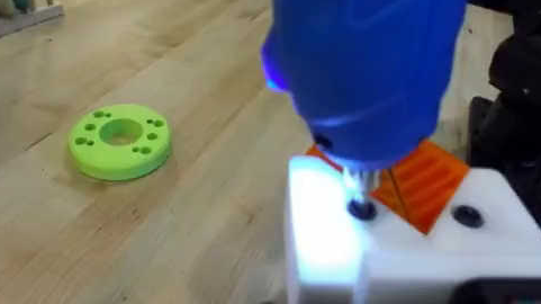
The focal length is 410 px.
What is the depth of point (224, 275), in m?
0.301
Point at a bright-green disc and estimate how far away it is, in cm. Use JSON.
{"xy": [120, 135], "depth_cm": 39.4}
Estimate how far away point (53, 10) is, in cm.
56.2
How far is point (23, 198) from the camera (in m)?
0.329
